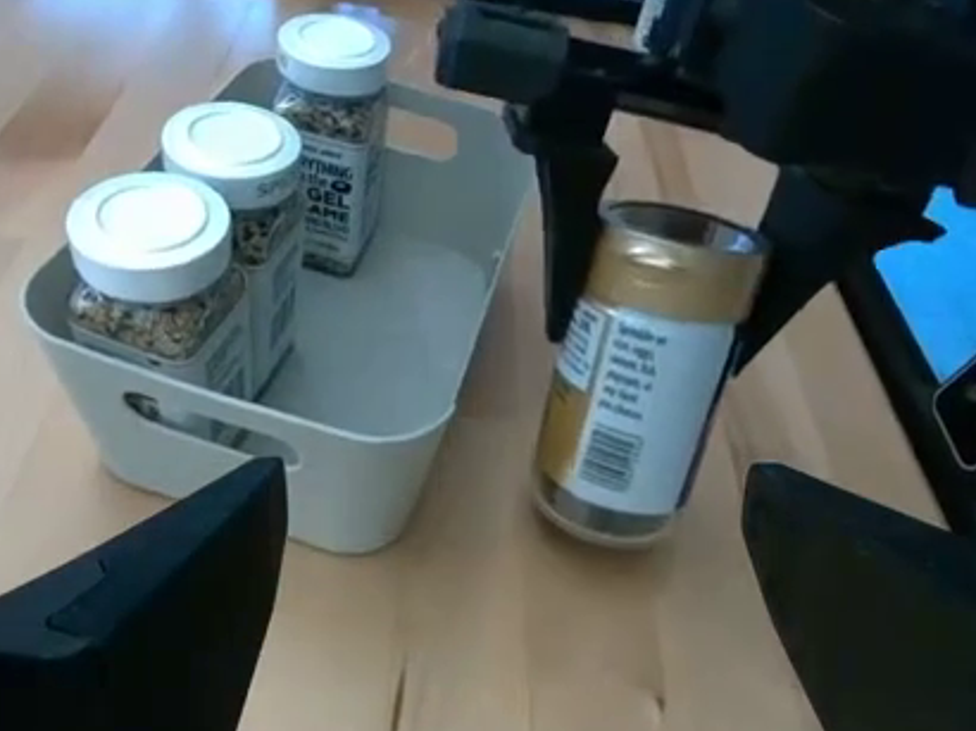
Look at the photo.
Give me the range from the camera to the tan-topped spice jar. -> Roughly 236 millimeters from the viewpoint.
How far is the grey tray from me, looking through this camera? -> 219 millimeters from the camera.
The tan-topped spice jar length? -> About 114 millimeters, I think.
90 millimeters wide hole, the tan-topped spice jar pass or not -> yes
